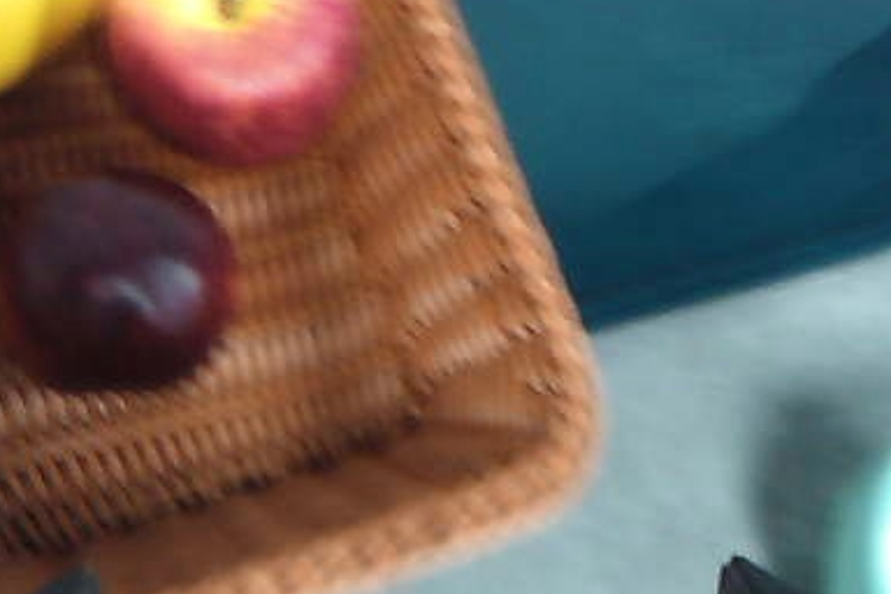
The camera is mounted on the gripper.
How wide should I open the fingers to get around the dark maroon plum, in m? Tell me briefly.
0.055 metres, roughly.

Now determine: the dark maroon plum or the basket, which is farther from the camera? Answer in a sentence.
The farther one is the basket.

